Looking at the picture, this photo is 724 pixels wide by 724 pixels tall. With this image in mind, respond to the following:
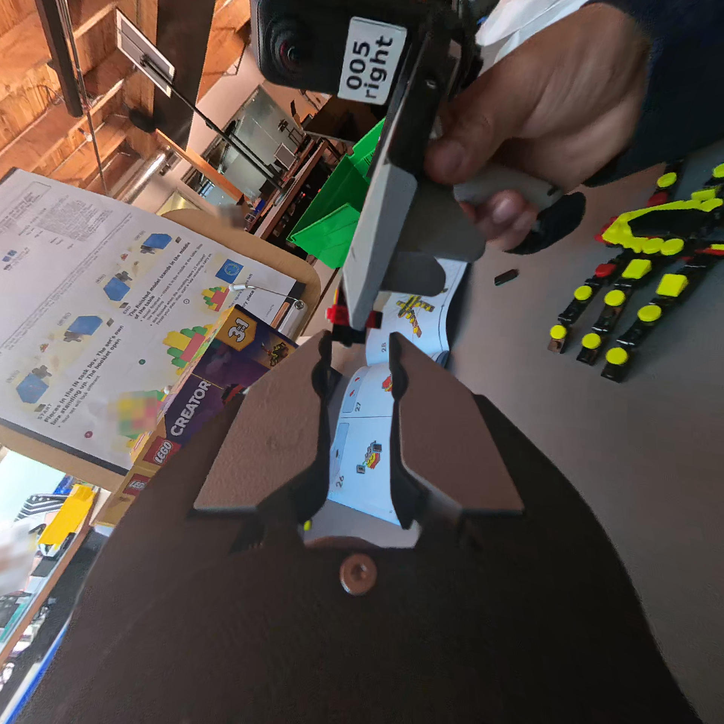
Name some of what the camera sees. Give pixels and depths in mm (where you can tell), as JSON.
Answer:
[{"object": "grey table", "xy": [548, 450]}, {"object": "partly built black-and-yellow model", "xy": [642, 274], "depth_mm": 153}]

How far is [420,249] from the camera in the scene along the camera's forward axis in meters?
0.132

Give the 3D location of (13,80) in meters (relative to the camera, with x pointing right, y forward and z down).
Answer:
(-3.461, 3.016, -2.791)

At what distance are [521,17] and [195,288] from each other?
0.494 meters

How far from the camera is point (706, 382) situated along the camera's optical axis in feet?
0.420

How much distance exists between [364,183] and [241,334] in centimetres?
48.8

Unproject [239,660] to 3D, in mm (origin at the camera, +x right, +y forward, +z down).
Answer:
(-17, 41, 41)

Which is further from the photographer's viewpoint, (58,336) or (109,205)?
(109,205)

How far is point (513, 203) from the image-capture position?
159 mm

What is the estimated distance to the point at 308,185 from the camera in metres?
2.013

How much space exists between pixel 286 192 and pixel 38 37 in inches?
146.07

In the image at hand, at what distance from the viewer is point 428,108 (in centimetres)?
11.8

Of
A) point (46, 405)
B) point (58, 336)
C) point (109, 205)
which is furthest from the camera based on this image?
point (109, 205)

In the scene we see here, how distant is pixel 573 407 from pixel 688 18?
17.4 cm

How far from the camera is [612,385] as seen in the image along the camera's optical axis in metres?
0.153

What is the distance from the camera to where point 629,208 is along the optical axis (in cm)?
19.8

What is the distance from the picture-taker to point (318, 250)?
558 millimetres

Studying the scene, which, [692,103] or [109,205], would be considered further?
[109,205]
